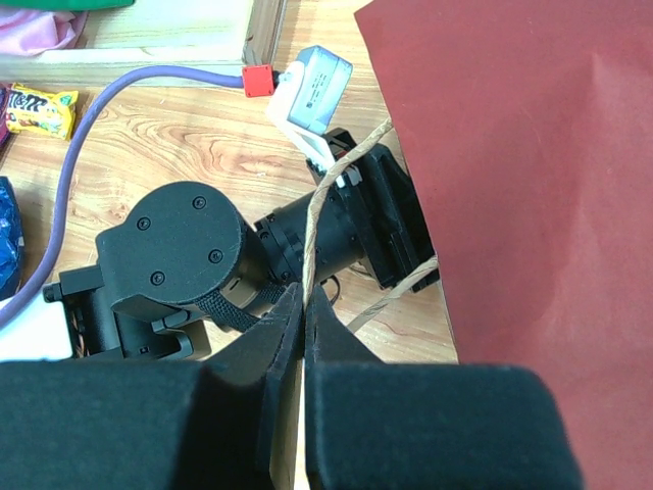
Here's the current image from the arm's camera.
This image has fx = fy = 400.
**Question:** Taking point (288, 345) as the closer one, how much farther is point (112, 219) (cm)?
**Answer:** roughly 36.7 cm

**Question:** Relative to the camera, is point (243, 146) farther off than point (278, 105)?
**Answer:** yes

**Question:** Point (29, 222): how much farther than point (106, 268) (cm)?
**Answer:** roughly 32.7 cm

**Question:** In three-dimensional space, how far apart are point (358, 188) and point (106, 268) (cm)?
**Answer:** roughly 13.9 cm

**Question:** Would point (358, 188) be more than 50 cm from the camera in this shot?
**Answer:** no

